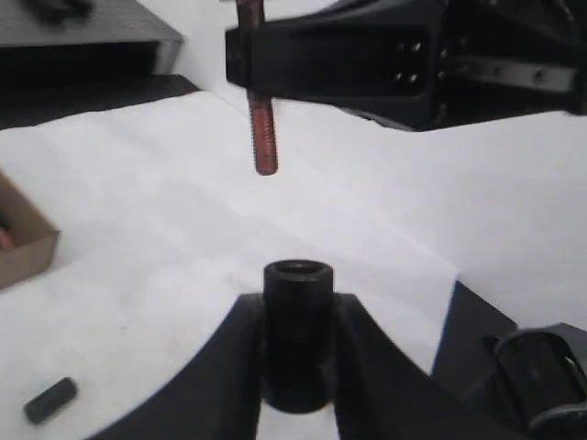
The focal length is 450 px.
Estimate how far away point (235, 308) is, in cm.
10.5
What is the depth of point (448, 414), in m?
0.07
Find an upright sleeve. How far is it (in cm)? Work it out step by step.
Position in the image: (298, 340)
Opposite edges: (298, 413), (299, 260)
Apparent size = sqrt((299 - 298)^2 + (413 - 260)^2) = 153 px
Real size: about 3.6 cm
Depth = focal length * real size / apparent size = 450 * 3.6 / 153 = 10.6 cm
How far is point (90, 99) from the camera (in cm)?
68.7
